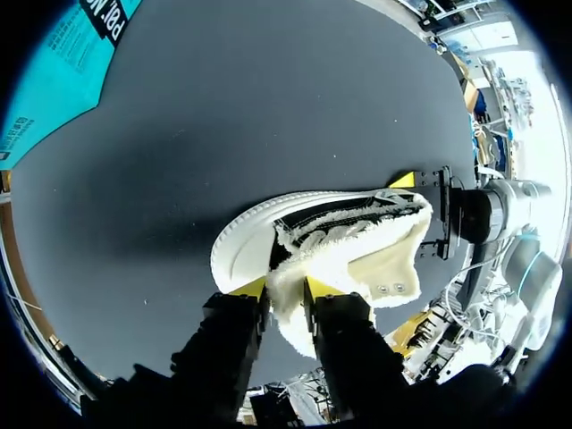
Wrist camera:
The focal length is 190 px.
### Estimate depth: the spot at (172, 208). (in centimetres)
Around 15.2 centimetres.

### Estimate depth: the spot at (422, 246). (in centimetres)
Around 20.9 centimetres.

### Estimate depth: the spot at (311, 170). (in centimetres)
Around 18.9 centimetres.

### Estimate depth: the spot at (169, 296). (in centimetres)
Around 16.0 centimetres.

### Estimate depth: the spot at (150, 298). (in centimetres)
Around 15.3 centimetres.

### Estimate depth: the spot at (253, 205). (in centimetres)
Around 17.6 centimetres.

